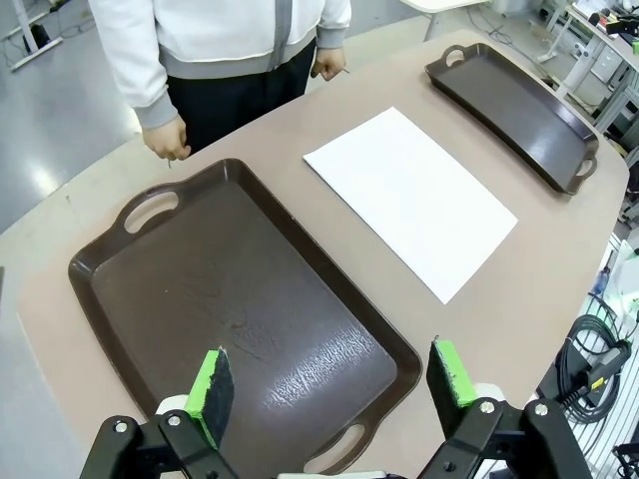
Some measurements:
So how far away from us is point (56, 153) in this picture?
62.1 in
Which lies at a shorter distance from the camera: point (126, 117) or point (367, 453)?
point (367, 453)
Depth of point (95, 259) from the viewer?
16.4 in
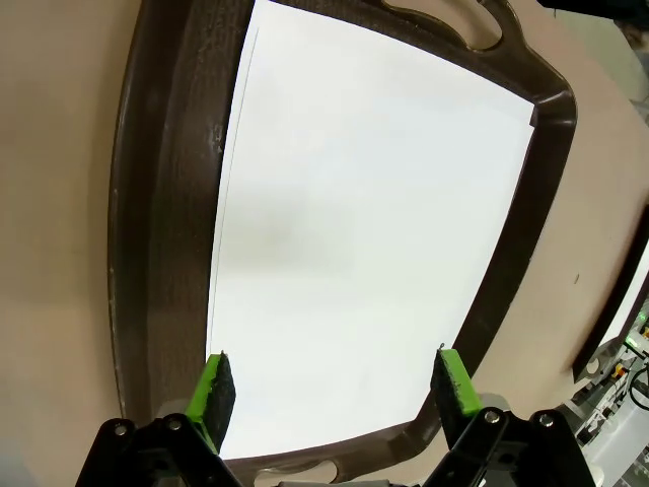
So how far away from us is point (294, 232) in this picture?
7.6 in
Which lies at a shorter distance from the camera: point (442, 389) or point (353, 130)?
point (442, 389)
Depth of point (333, 231) from the viewer?
8.0 in
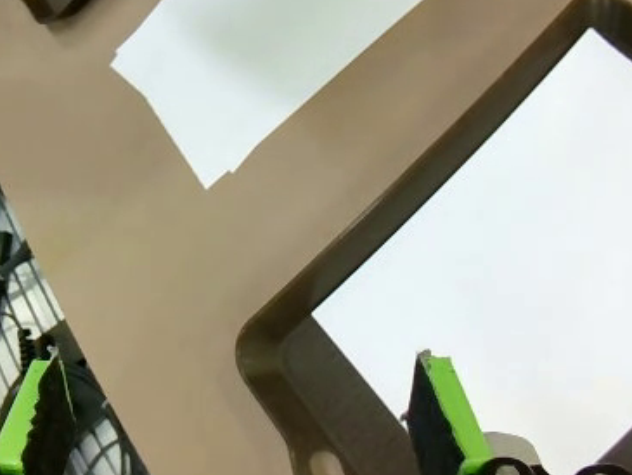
So how far away from us is point (354, 304) in this picture?
17.4 in
Which lies at a shorter distance from the camera: point (270, 467) or point (63, 104)?
point (270, 467)
Depth of point (182, 7) from the viewer?
23.1 in
